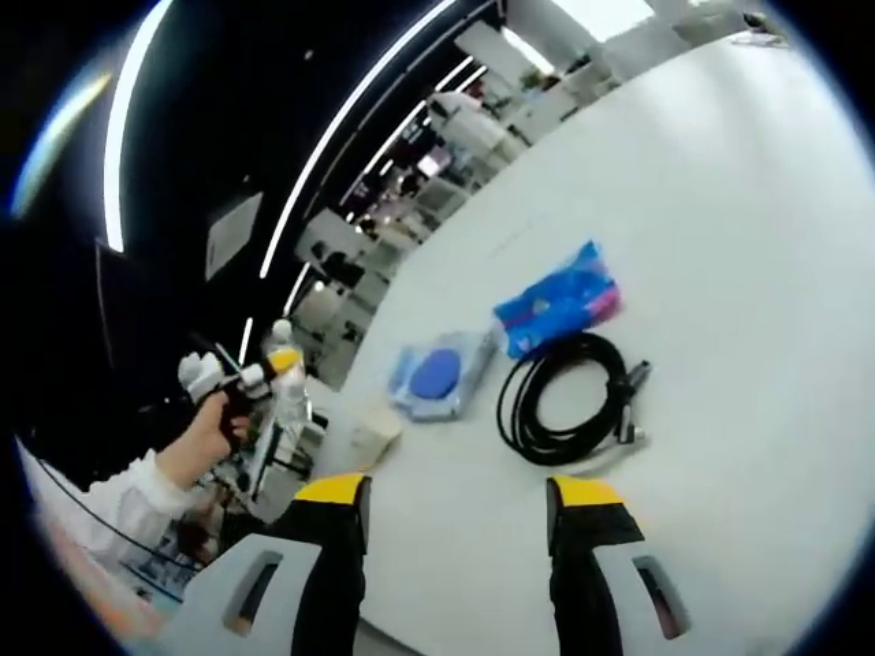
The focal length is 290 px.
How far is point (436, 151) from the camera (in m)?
2.843
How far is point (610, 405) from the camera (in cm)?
16.0
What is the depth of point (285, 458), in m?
1.503
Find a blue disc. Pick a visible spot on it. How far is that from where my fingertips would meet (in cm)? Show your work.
Where the fingertips would meet: pixel (476, 459), depth: about 12.8 cm
Blue disc: pixel (435, 376), depth: about 38.2 cm
Forward = object depth - fingertip depth = 38.2 - 12.8 = 25.4 cm
Right of the fingertips: about -3.4 cm
Down from the fingertips: about -0.9 cm
Straight-line distance = sqrt(forward^2 + right^2 + down^2) = sqrt(25.4^2 + (-3.4)^2 + (-0.9)^2) = 25.6 cm
